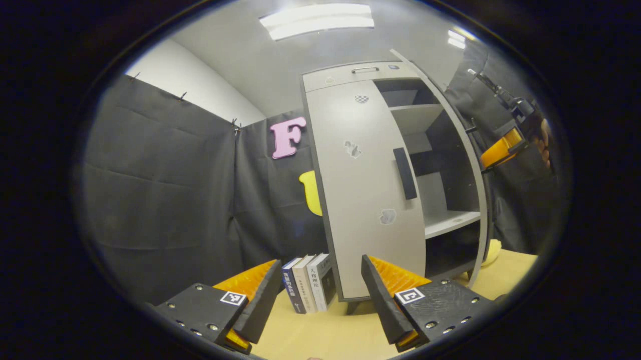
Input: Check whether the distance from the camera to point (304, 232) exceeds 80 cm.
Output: yes
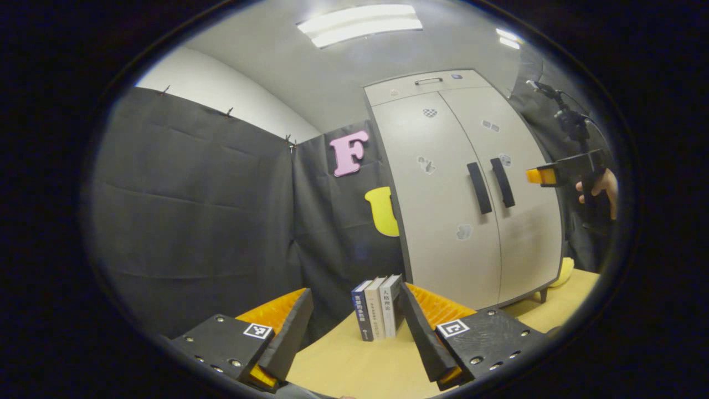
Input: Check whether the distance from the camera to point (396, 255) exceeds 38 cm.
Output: yes
